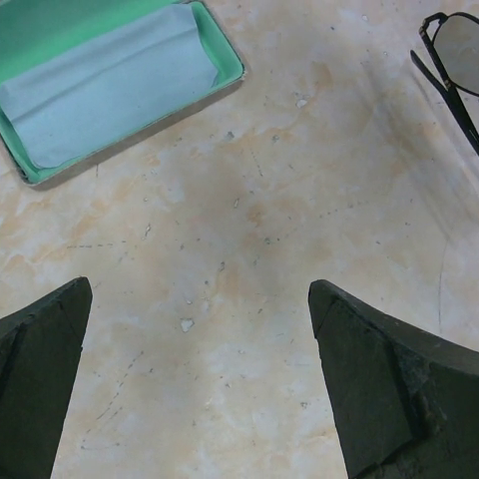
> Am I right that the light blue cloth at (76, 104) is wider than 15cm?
nope
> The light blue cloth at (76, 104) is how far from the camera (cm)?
25.4cm
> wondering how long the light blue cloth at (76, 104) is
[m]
0.135m
